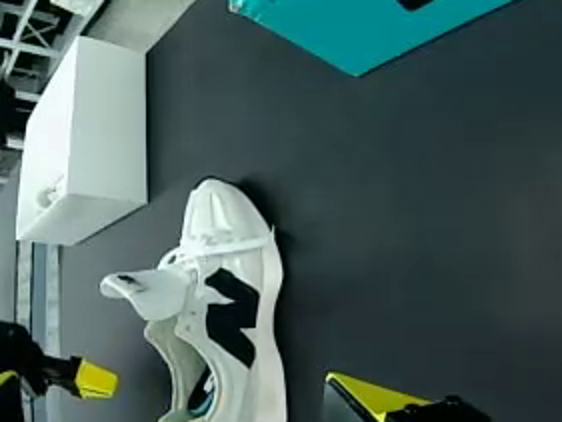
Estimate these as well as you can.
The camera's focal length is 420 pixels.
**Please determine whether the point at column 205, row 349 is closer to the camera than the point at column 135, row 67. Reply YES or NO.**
YES.

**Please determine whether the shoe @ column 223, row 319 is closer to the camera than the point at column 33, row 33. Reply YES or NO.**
YES.

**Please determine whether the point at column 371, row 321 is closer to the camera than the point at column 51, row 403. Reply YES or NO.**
YES.

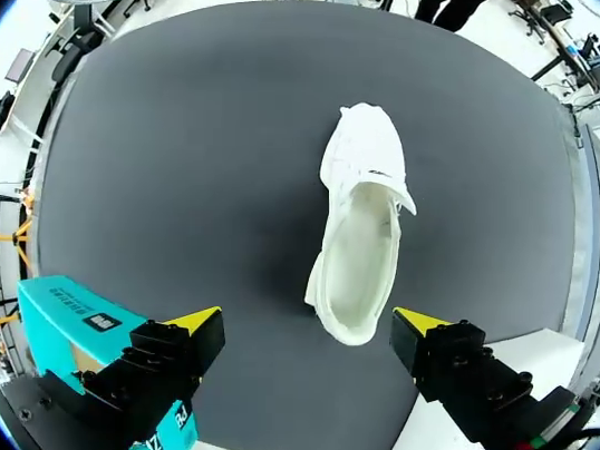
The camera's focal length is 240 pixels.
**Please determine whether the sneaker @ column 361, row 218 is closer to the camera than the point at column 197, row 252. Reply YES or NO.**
YES.

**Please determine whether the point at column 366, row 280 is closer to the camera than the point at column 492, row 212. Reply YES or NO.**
YES.

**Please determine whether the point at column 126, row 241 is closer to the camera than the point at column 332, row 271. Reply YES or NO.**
NO.

